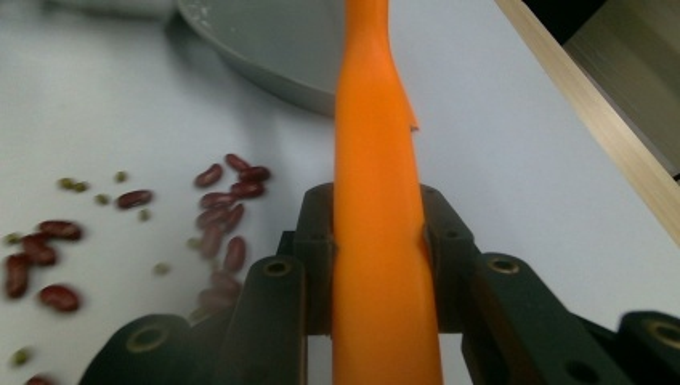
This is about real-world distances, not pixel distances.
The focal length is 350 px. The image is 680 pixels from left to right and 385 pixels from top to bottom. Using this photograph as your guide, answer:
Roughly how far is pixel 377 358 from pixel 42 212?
15.3 centimetres

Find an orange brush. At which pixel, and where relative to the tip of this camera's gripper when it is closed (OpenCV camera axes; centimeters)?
(377, 161), offset (0.1, -1.4, -2.4)

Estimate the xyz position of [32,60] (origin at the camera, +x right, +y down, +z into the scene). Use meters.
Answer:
(-0.162, -0.070, 0.183)

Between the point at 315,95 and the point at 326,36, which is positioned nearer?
the point at 315,95

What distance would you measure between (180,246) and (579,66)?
1511 mm

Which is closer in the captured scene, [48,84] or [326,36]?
[48,84]

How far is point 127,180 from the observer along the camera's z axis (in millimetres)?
160

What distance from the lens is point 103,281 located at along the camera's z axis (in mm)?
135

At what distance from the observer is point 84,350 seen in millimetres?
121

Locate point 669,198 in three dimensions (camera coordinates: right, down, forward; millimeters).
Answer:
(280, 6, 294)

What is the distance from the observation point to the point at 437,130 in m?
0.236

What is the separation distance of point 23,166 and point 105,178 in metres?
0.033

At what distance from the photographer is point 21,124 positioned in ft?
0.532

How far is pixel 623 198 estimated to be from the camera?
0.246 metres

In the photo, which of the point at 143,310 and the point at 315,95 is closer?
the point at 143,310

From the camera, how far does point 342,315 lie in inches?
2.87

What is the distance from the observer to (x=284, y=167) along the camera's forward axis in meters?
0.187

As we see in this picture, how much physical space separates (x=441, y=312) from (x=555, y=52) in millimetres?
427
